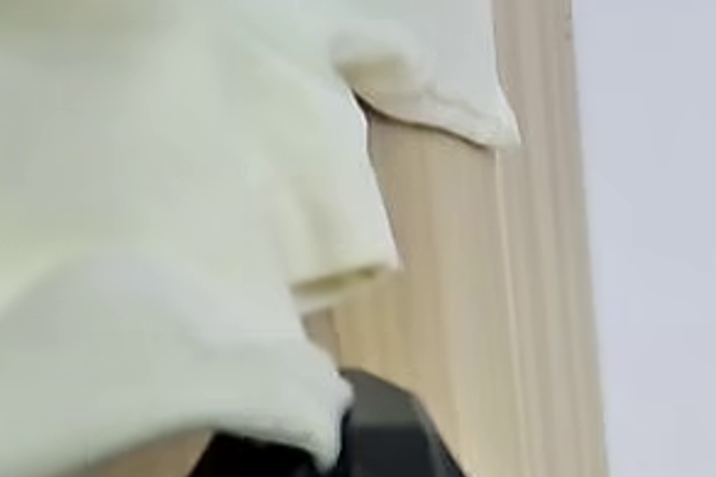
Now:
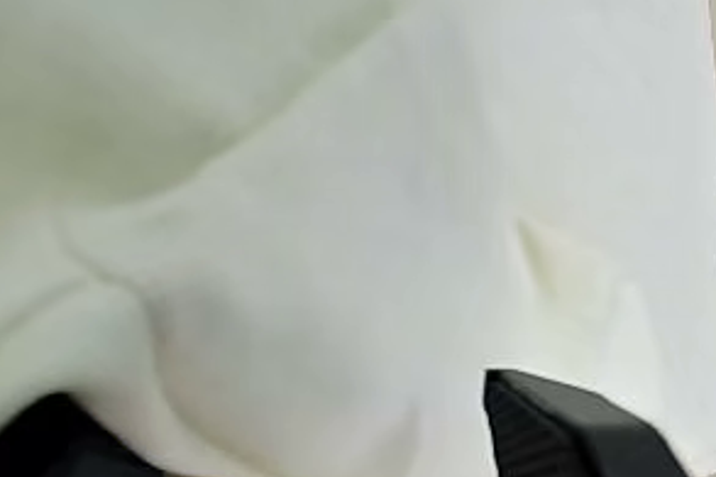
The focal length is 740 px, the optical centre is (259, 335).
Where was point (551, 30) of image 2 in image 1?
out of view
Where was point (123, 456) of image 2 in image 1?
on the gripper
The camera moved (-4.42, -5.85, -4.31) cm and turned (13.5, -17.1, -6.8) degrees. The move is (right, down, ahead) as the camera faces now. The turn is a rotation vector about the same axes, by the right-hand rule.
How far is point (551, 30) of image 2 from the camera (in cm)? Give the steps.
Match in image 1: out of view, so can't triangulate
Depth by eye ≈ 22.0 cm
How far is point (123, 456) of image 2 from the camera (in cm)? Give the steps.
Match in image 1: it moves with the camera, so can't triangulate
Depth by eye ≈ 7.4 cm
